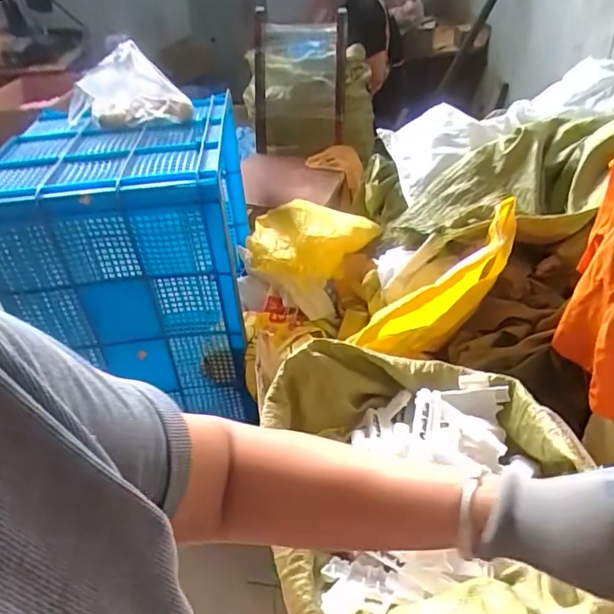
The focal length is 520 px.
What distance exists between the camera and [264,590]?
3.634 ft

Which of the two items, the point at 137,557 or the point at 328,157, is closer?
the point at 137,557

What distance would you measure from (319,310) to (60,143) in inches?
27.14

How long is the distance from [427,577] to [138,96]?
1075 millimetres

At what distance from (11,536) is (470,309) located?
0.964 meters

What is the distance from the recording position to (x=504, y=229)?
3.331 feet

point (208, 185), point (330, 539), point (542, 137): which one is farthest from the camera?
point (542, 137)

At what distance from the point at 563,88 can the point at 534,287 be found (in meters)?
0.791

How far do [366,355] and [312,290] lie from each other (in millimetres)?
564

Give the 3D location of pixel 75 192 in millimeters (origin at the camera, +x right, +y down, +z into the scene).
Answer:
(-413, -206, 938)

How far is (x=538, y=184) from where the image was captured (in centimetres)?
125.4

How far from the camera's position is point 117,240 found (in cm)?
100.6

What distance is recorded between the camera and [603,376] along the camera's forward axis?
0.895 meters

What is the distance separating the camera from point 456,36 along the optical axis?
2567 millimetres

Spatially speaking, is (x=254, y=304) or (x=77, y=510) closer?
(x=77, y=510)

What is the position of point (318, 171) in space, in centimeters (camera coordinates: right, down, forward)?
(3.9, -45.9, 178.0)

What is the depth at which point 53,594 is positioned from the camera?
8.19 inches

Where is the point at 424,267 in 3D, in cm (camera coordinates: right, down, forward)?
(27.0, -9.1, 120.4)

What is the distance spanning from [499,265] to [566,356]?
226mm

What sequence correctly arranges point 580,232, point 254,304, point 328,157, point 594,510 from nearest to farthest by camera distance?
point 594,510
point 580,232
point 254,304
point 328,157

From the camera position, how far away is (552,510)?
11.84 inches

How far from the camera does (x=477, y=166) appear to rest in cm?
131.3
